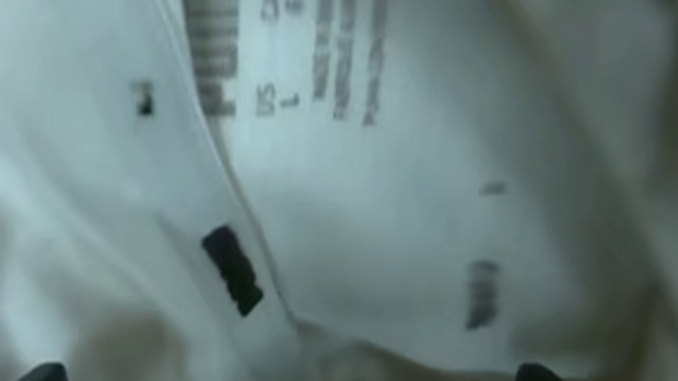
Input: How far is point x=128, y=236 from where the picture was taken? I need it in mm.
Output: Approximately 146 millimeters.
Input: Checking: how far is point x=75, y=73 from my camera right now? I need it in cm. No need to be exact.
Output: The depth is 14 centimeters.
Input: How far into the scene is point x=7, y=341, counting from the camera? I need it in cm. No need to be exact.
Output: Somewhere near 15 centimeters.
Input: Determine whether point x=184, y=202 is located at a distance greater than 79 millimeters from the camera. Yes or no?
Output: yes
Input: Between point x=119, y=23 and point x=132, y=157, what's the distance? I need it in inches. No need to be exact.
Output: Estimated: 1 inch.
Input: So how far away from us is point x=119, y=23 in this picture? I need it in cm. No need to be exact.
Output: I'd estimate 14 centimeters.
